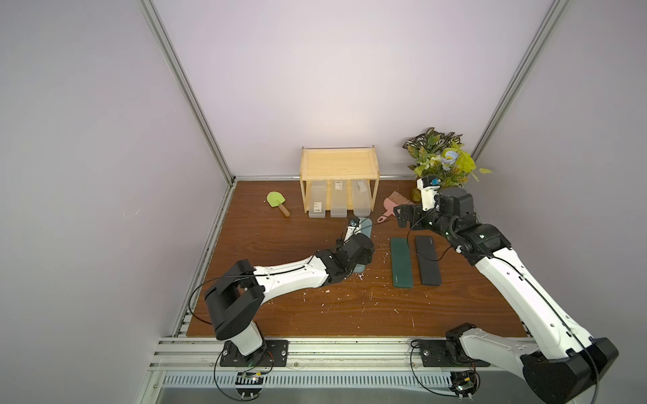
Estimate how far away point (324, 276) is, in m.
0.572
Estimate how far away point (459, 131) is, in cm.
105.2
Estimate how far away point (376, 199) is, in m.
1.035
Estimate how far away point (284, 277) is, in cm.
50.5
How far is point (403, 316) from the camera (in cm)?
82.0
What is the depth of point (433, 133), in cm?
102.9
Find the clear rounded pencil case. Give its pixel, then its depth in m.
(361, 189), 1.146 m
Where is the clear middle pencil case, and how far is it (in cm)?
(338, 189), 113.4 cm
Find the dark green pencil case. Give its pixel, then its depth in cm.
(401, 267), 90.3 cm
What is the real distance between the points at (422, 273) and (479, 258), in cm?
43.9
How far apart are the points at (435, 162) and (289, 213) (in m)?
0.640
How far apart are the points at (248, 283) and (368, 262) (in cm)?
39.9
